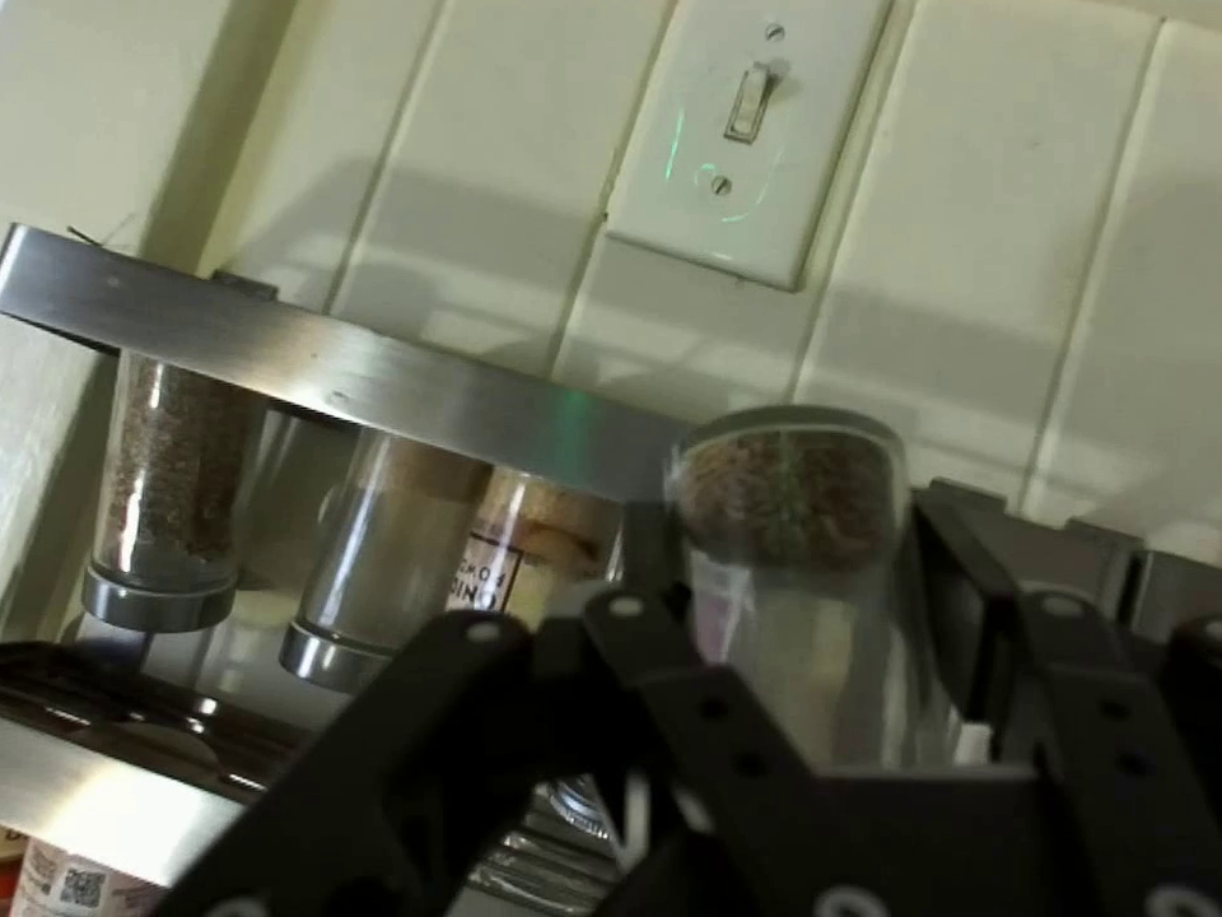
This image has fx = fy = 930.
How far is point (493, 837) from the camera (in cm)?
11.6
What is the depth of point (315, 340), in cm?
24.3
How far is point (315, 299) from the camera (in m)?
0.33
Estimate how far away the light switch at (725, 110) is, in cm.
33.0
